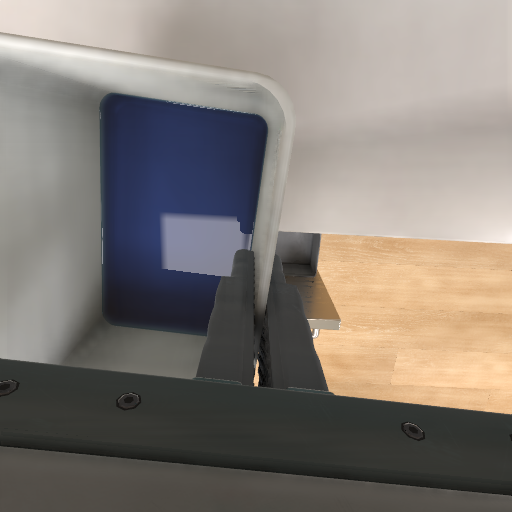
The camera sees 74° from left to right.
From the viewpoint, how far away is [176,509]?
0.049 m

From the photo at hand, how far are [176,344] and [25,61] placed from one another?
20.8 centimetres

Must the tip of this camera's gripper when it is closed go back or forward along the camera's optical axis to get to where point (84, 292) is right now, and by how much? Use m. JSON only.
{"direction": "forward", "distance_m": 0.038}

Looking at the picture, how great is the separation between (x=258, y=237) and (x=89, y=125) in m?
0.139

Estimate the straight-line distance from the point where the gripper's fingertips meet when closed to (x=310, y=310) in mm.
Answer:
619

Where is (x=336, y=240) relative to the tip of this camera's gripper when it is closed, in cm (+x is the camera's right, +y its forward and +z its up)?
(30.7, 108.2, 6.7)

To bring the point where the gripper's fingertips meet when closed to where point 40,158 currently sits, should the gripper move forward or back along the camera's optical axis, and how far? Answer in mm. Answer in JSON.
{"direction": "back", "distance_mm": 34}

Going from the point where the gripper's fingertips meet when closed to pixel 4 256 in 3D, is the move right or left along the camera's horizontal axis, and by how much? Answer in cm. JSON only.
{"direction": "left", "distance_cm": 11.7}

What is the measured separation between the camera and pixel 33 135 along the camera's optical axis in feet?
0.547

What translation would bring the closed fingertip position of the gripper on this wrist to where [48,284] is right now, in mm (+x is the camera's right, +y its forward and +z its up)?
(-121, -11, -8)

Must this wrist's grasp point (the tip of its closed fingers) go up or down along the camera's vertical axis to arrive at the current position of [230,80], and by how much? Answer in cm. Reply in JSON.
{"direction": "up", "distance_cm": 6.4}

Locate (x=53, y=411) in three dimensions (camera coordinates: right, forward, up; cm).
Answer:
(-3.8, 6.3, -2.9)

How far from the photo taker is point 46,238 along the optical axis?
0.189 m

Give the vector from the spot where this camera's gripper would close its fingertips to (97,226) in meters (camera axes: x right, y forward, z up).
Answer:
(-0.118, 0.045, 0.030)

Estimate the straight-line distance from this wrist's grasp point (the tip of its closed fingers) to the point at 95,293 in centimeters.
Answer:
14.0

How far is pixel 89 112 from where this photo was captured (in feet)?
0.719

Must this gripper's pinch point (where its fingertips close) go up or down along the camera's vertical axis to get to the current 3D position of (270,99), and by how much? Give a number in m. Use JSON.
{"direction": "up", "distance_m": 0.065}

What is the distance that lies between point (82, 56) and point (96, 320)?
0.715 feet

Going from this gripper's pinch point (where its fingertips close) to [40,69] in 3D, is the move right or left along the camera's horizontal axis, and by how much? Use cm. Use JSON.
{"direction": "left", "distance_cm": 9.6}

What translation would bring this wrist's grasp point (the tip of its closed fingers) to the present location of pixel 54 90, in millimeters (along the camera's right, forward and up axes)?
(-105, -31, 95)
